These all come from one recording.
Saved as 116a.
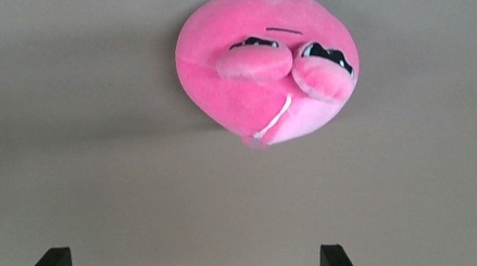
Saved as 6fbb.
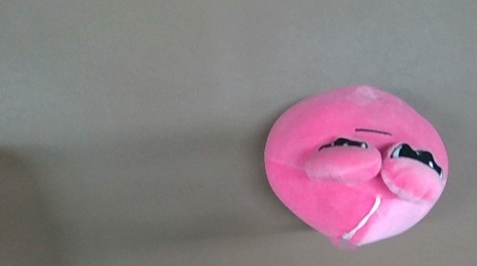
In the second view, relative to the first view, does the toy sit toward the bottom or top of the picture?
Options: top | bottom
bottom
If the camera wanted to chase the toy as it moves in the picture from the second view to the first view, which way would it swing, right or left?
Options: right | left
left
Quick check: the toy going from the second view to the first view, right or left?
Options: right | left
left
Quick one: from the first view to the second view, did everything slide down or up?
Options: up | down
down
